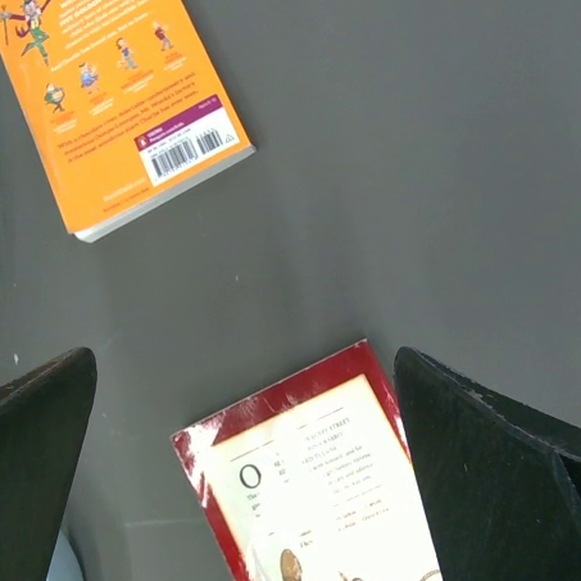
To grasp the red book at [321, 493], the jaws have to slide right.
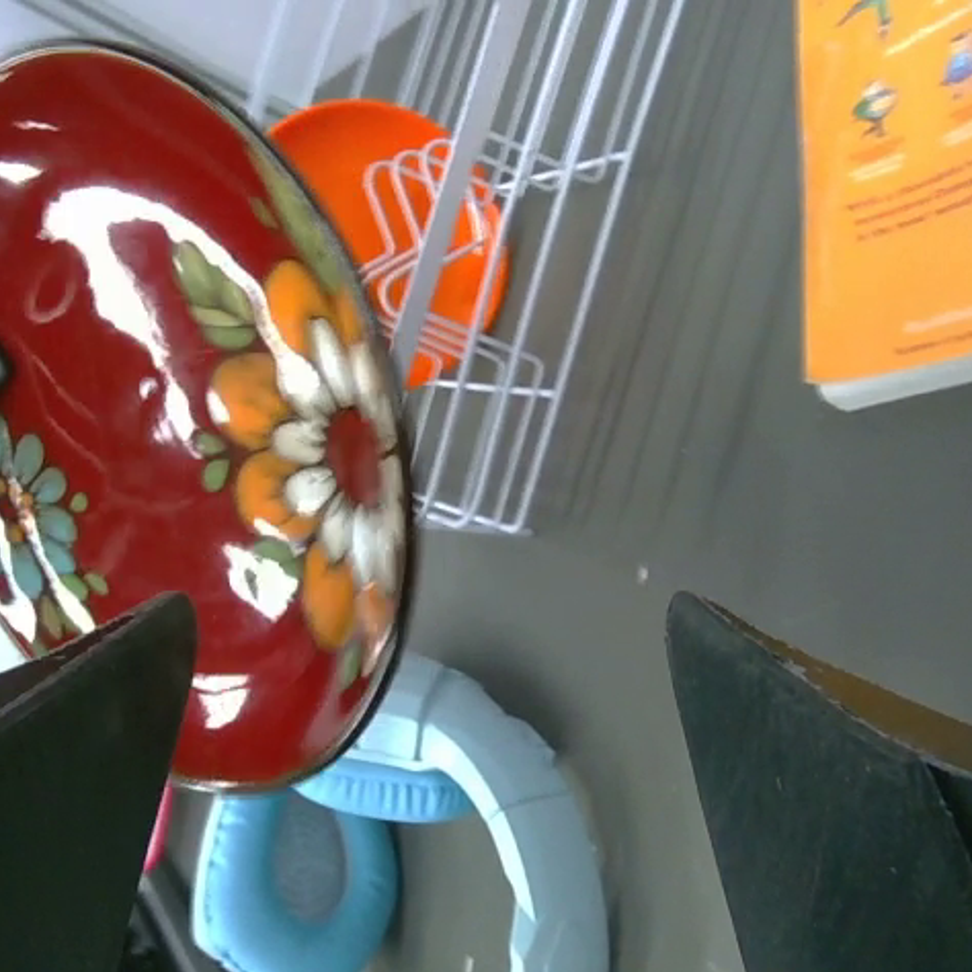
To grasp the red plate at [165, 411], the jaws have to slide left.
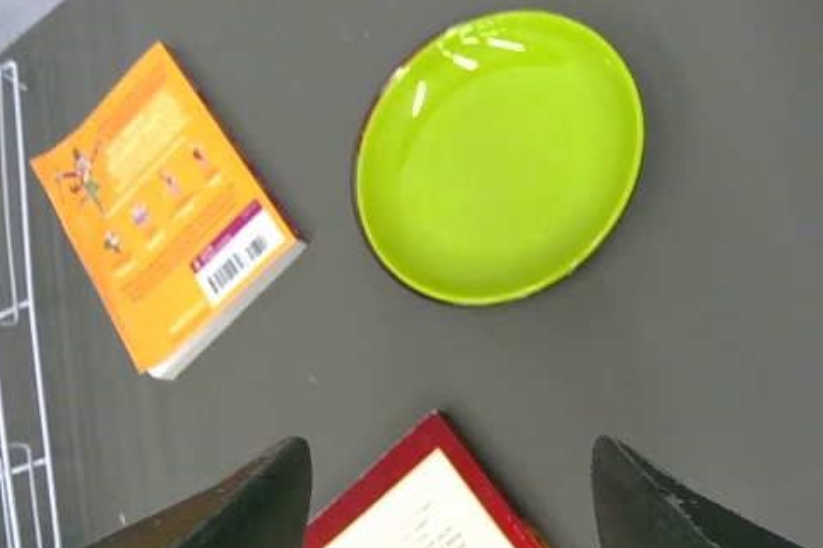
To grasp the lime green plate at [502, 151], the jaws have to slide right.
